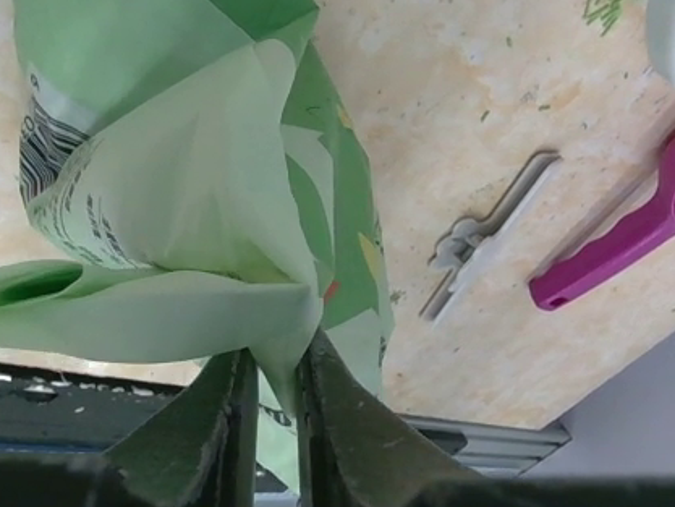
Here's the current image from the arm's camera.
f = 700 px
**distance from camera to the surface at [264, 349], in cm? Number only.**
13.0

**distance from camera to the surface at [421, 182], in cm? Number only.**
39.0

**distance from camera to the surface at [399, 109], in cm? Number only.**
34.1

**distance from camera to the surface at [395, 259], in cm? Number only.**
43.5

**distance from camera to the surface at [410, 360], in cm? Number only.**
54.5

